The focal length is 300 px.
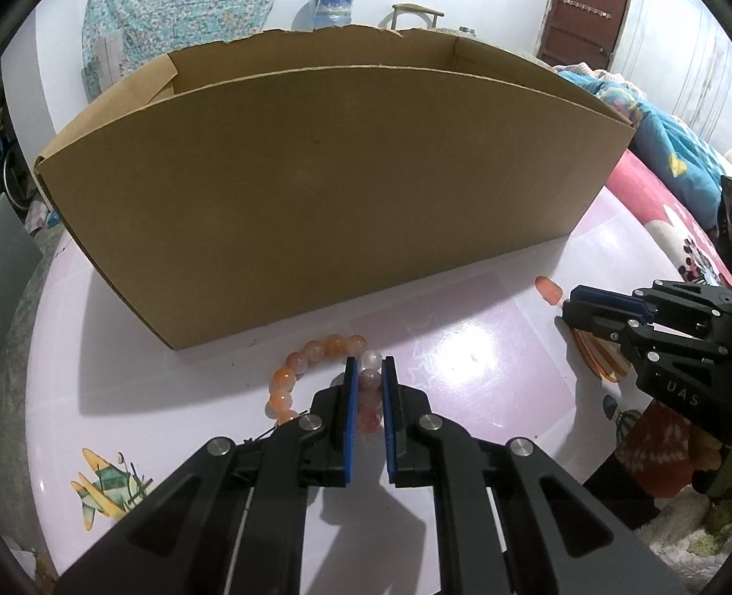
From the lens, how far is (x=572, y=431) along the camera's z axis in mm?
118

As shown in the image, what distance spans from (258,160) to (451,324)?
0.395ft

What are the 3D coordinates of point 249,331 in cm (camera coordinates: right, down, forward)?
(-5.8, 1.7, 13.8)

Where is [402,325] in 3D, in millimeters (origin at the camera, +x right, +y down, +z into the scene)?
(18, 14, 147)

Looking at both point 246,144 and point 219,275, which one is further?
point 219,275

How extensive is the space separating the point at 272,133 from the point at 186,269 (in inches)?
2.21

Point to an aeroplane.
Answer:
(106, 483)

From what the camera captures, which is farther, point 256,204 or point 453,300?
point 453,300

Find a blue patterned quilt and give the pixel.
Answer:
(670,147)

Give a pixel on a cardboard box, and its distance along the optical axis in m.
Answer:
[330,200], 0.091 m

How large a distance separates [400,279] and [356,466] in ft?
0.312

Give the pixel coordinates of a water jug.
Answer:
(330, 7)

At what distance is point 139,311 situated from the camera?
9.4 centimetres

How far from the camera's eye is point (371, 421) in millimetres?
117

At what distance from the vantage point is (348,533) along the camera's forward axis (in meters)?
0.091

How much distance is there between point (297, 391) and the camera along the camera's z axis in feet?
0.409

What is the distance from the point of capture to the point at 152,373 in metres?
0.119

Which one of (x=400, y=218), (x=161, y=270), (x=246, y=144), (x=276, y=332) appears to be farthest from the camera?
(x=276, y=332)

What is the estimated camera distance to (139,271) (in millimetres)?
80

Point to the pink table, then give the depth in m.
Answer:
(488,324), 0.151 m

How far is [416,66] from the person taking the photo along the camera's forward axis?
24.0 cm

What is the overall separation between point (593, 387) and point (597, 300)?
0.171 feet
